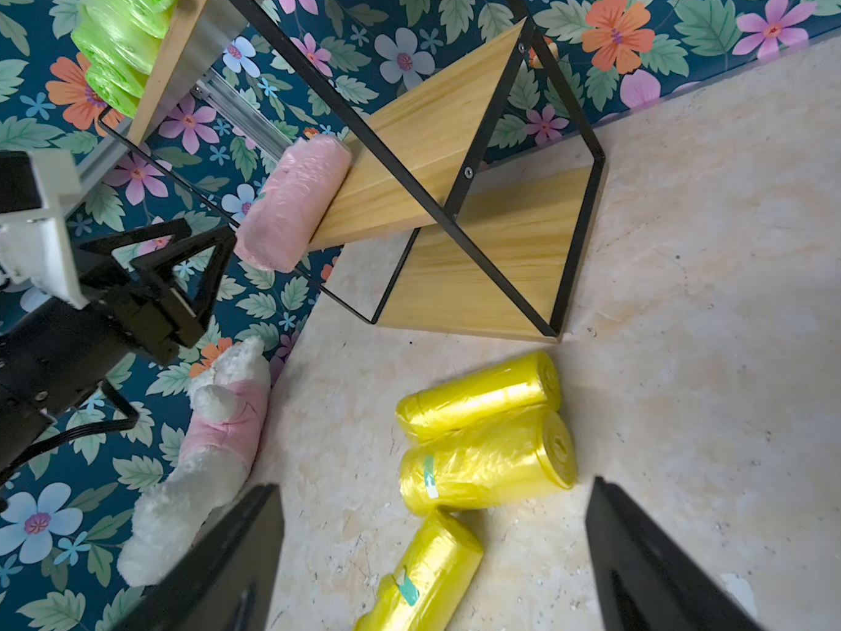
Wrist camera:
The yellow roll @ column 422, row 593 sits two hundred seventy-nine millimetres from the camera.
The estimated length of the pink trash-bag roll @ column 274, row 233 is one hundred fifty millimetres.
